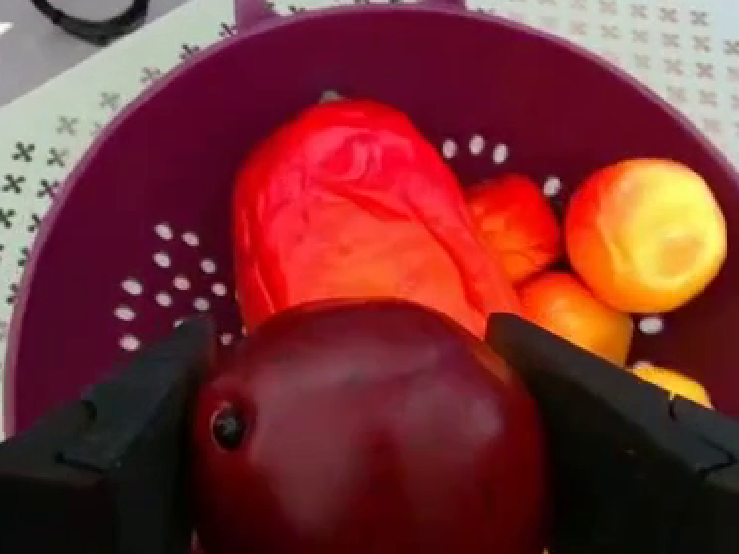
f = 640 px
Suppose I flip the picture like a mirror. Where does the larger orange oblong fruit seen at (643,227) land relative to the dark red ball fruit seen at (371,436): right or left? left
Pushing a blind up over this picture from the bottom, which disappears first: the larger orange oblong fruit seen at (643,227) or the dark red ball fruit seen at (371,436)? the dark red ball fruit
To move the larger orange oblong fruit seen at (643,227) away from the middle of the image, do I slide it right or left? right
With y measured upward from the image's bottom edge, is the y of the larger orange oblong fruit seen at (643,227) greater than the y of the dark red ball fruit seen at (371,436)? yes
